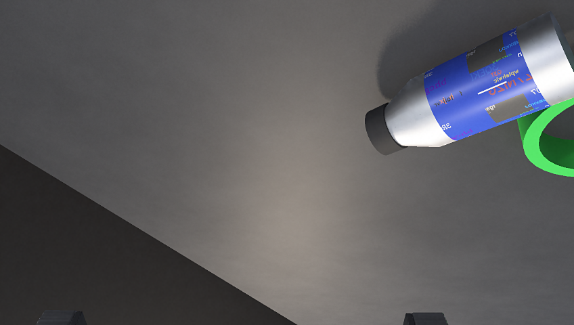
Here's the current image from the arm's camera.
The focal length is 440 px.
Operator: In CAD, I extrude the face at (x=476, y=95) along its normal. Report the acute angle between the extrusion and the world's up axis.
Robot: 41 deg.
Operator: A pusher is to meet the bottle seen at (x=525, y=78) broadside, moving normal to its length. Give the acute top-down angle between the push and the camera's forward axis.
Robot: 44 deg.
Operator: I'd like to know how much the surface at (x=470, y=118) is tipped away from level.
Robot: 13 deg.
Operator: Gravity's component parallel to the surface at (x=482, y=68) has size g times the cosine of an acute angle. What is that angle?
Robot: 18 deg.
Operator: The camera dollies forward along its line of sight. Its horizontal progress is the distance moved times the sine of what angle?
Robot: 56 deg.
